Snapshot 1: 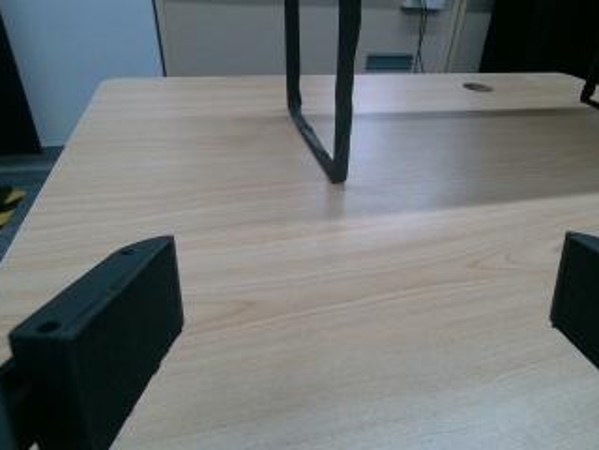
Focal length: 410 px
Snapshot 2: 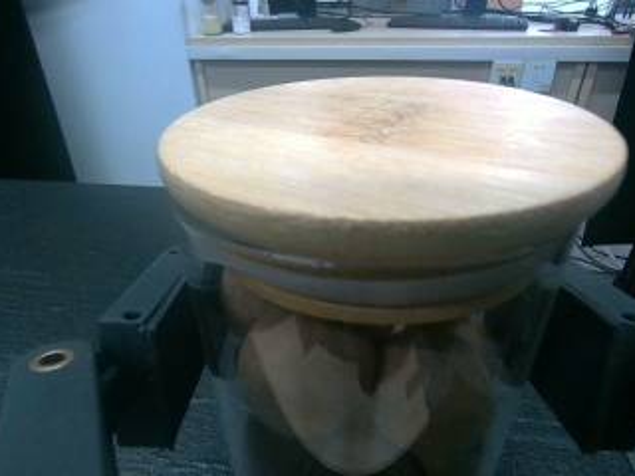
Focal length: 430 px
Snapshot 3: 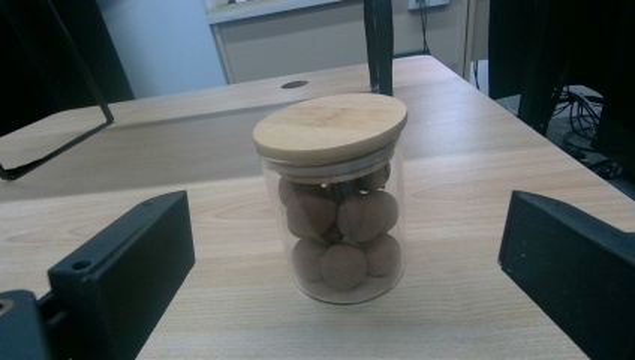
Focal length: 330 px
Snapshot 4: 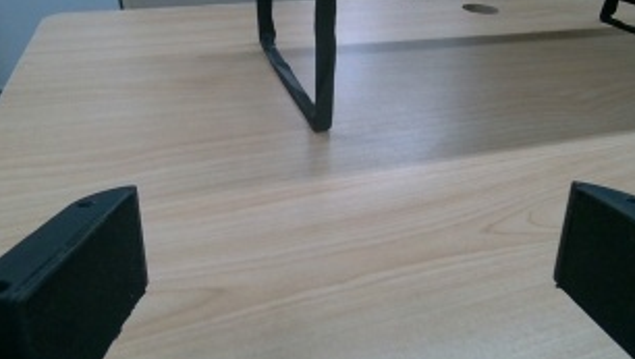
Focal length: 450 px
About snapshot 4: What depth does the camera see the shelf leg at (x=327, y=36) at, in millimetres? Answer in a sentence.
The camera is separated from the shelf leg at (x=327, y=36) by 259 mm.
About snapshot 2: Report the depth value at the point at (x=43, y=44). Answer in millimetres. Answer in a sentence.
The range from the camera to the point at (x=43, y=44) is 1409 mm.
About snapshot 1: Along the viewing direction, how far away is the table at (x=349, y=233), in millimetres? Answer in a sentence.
The table at (x=349, y=233) appears at a camera distance of 270 mm.
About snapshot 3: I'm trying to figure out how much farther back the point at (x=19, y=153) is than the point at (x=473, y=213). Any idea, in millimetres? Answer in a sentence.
The extra depth of the point at (x=19, y=153) over the point at (x=473, y=213) is 264 mm.
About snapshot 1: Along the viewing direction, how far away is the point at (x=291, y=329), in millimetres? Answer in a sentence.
Looking through the camera, the point at (x=291, y=329) is about 199 mm away.
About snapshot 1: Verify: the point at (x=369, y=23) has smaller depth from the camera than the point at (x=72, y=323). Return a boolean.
False
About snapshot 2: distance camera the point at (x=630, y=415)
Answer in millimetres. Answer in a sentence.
The point at (x=630, y=415) sits 72 mm from the camera.
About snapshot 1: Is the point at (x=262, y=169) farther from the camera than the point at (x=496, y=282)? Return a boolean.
True
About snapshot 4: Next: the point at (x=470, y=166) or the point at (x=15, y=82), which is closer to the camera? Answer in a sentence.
Of the point at (x=470, y=166) and the point at (x=15, y=82), the lower depth value goes to the point at (x=470, y=166).
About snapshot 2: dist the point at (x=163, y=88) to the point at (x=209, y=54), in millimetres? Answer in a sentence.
The direct distance between the point at (x=163, y=88) and the point at (x=209, y=54) works out to 206 mm.
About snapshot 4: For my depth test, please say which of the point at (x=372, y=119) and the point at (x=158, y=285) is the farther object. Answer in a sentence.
As for the point at (x=372, y=119) and the point at (x=158, y=285), the farther away is the point at (x=372, y=119).
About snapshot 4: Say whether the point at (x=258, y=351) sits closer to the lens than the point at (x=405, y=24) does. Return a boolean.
True
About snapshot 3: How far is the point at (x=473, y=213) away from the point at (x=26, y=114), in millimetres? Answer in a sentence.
The point at (x=26, y=114) lies at a distance from the point at (x=473, y=213) of about 1868 mm.
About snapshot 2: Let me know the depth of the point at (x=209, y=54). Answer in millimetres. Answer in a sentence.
The range from the camera to the point at (x=209, y=54) is 1371 mm.
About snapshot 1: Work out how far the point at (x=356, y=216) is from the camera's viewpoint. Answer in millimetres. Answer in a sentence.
The point at (x=356, y=216) appears at a camera distance of 288 mm.
